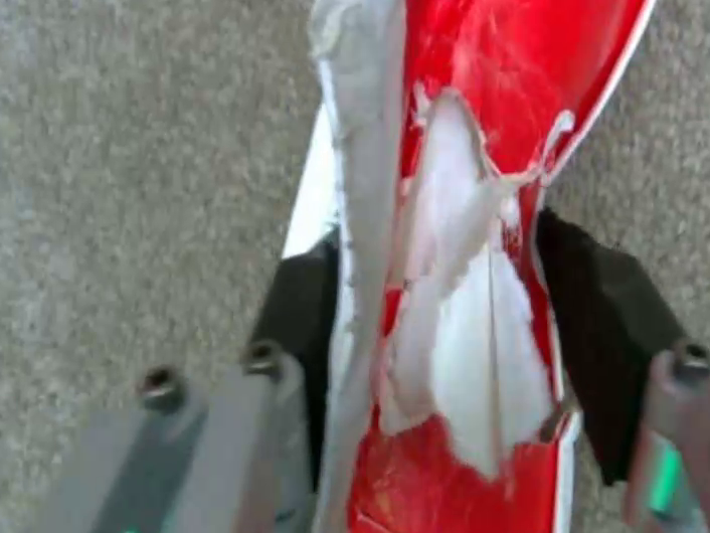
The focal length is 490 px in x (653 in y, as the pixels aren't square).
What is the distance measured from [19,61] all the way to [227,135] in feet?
0.189

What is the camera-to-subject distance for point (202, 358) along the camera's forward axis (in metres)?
0.138

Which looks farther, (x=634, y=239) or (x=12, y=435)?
(x=12, y=435)

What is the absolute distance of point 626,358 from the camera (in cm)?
8.0

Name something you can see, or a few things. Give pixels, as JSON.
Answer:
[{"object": "packet", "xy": [483, 100]}]

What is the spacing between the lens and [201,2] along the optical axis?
0.434 ft

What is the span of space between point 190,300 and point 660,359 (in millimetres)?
113

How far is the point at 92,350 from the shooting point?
0.141 meters

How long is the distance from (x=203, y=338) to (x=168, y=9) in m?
0.066

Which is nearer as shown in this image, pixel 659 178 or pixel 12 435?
pixel 659 178

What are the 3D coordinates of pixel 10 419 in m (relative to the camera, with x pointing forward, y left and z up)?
(0.145, 0.095, -0.032)

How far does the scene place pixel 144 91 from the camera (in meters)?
0.135

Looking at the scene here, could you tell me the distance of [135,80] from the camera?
136mm

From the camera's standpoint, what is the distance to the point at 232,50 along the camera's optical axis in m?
0.132

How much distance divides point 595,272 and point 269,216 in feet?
0.270

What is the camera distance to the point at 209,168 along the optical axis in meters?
0.135

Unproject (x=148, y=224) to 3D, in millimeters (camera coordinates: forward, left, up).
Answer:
(138, 55, 9)
